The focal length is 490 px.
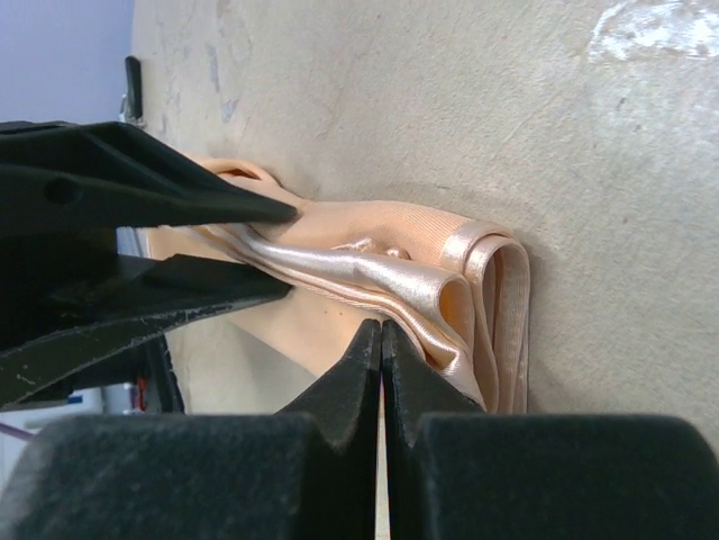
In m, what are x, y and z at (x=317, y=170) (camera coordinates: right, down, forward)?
(-0.017, -0.041, 0.203)

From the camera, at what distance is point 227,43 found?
11.27 inches

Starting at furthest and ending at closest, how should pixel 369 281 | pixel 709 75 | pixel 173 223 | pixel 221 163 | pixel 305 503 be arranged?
pixel 221 163 > pixel 173 223 > pixel 369 281 > pixel 709 75 > pixel 305 503

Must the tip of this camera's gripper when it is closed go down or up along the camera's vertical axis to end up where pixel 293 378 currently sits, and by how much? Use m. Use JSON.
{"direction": "down", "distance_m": 0.033}

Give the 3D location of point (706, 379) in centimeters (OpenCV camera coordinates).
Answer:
(6.3, 2.0, 8.4)

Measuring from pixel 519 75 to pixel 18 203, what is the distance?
137 millimetres

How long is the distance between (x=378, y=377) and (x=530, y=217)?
0.053m

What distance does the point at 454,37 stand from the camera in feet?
0.438

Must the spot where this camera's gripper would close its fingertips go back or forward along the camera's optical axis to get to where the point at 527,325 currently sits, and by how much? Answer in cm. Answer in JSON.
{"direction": "back", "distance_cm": 3.3}

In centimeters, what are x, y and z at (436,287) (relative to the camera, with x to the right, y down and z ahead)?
(1.9, 0.4, 11.7)

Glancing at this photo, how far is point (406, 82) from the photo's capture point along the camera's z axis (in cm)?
15.2

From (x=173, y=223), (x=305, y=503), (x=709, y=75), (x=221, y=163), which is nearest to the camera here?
(x=305, y=503)

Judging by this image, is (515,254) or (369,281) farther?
(369,281)

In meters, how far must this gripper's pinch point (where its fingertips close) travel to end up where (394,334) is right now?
0.024

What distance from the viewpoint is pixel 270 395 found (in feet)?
0.842

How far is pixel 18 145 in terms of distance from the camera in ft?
0.493

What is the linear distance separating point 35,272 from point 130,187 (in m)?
0.052

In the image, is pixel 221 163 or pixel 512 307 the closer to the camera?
pixel 512 307

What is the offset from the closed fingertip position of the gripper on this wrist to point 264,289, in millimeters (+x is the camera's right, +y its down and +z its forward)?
(-45, -10, 50)

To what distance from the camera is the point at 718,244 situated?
0.082 m

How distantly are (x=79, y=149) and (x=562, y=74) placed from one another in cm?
15.6

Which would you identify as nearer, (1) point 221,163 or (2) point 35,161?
(2) point 35,161

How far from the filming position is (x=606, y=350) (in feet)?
0.328

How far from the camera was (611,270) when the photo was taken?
0.323ft

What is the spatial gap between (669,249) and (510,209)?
0.129ft

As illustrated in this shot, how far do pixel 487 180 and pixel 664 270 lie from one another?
50 mm

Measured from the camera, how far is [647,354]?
9.3 centimetres
